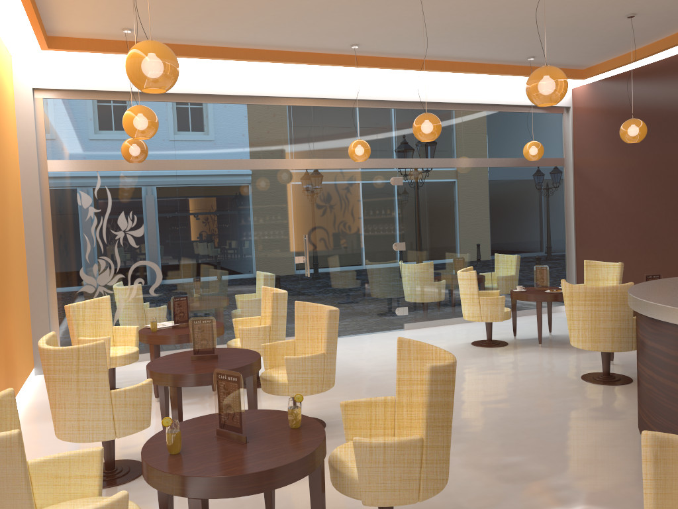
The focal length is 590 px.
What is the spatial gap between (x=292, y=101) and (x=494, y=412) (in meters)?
5.22

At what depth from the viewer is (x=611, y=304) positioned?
18.2ft

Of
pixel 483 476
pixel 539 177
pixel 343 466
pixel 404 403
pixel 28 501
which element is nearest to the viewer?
pixel 28 501

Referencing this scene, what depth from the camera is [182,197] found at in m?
7.85

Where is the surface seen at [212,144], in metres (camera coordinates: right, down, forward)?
(-1.71, -1.50, 7.98)

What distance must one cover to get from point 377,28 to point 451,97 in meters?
2.50

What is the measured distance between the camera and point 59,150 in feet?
24.0

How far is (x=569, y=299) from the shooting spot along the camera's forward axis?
5.84 meters

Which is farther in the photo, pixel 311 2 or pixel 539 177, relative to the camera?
pixel 539 177

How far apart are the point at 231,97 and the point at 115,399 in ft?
17.2

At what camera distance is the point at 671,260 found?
8.35m

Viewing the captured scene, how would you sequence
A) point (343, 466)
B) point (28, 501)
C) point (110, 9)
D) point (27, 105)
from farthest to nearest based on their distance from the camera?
point (27, 105)
point (110, 9)
point (343, 466)
point (28, 501)

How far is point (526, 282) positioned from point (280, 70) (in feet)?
17.3

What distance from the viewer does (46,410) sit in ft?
18.9

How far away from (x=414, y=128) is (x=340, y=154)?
275 cm

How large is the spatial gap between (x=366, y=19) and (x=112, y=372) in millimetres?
4772

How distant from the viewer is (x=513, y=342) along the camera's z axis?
25.7 ft

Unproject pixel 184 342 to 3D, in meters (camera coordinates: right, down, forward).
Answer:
(-1.52, 0.86, 5.78)

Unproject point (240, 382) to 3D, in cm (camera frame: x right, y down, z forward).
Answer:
(-46, 60, 276)

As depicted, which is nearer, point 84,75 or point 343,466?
point 343,466

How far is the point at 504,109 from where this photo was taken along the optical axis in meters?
9.61

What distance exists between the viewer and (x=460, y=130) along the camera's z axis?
934cm

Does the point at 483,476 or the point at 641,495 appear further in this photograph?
the point at 483,476
